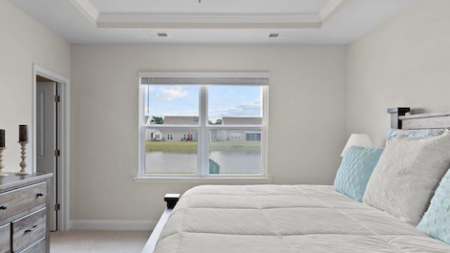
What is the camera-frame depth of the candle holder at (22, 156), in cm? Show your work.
Opposite edges: (22, 141), (22, 174)
Physical size across the line of sight ≈ 28.3 cm
Size in pixels = 174 - 141 = 33 px
Focal length ≈ 340 px
Distance from the camera = focal length * physical size / size in pixels = 340 * 28.3 / 33 = 291.6 cm
